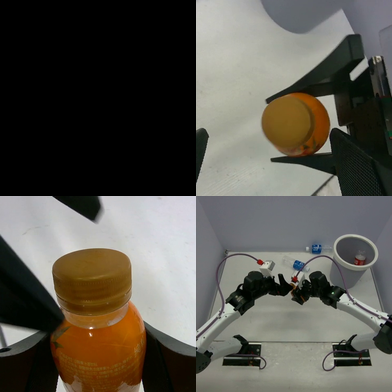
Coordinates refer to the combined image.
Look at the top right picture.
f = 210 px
Camera-to-point (294,64) range? A rough figure will do. Say it as you would aloud.
Answer:
Fifty-four centimetres.
So how far away from us is point (225,18) in this picture? A rough figure will do. Say it as you would aloud.
Answer:
Forty-six centimetres.
In this picture, how far from the camera is the short orange bottle located at (295,124)? A rough figure will do. Say it as you would aloud.
Answer:
Fifteen centimetres.
depth from camera for point (362,6)
A rough figure will do. Say it as you would aloud.
Answer:
Seventy-three centimetres.
Please tell me whether point (226,24) or point (363,189) is farther from the camera.
Answer:
Point (226,24).
Let me know the depth of point (289,27). A rough figure will do. Say it as you would aloud.
Answer:
Fifty-four centimetres.
Measure the straight-line distance from point (225,18) to the short orange bottle located at (295,124). A rough figure will do. Say it as you would aloud.
Answer:
Forty centimetres.
How long would a straight line from point (294,64) to point (303,1) be? A rough figure will do. Say it as you would aloud.
Answer:
Fifteen centimetres.
